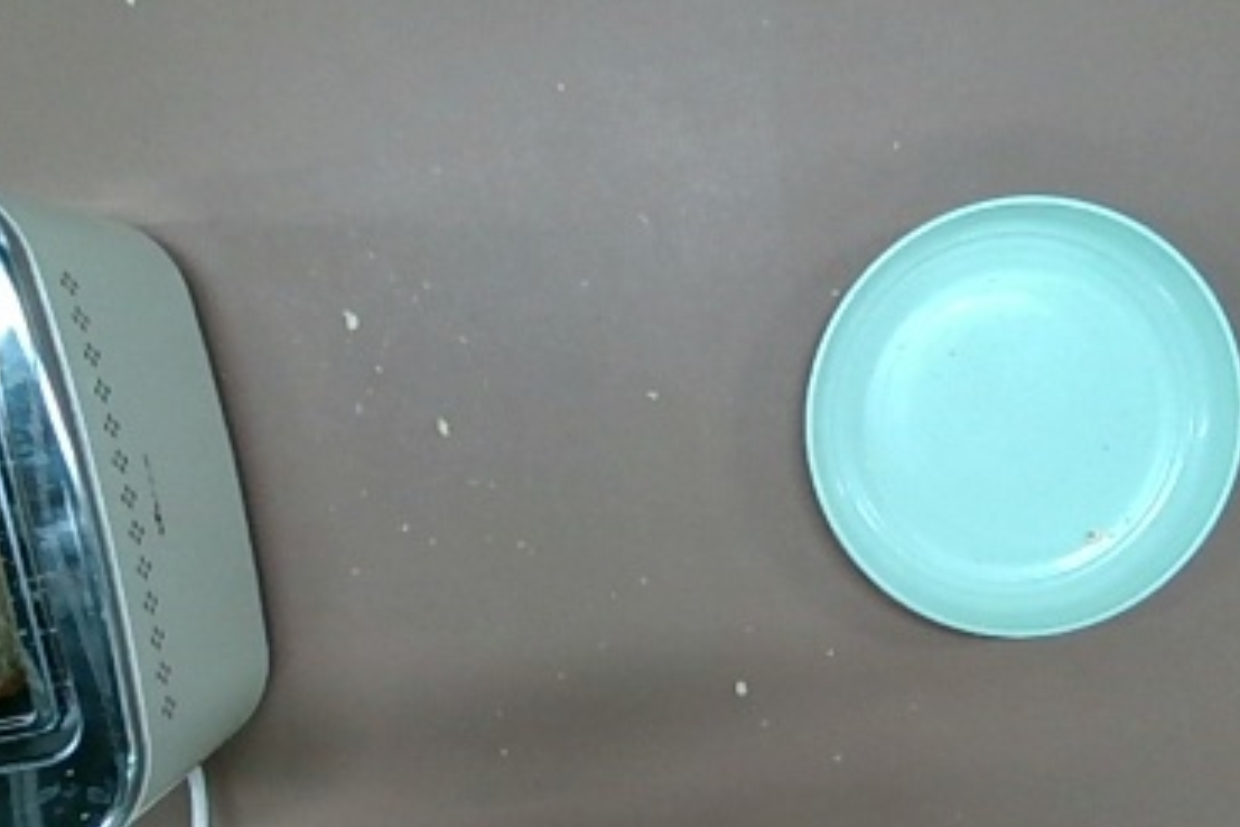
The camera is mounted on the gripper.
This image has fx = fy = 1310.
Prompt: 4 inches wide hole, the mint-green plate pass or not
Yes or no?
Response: no

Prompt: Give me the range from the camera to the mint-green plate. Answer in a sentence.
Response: That's 23.7 inches.

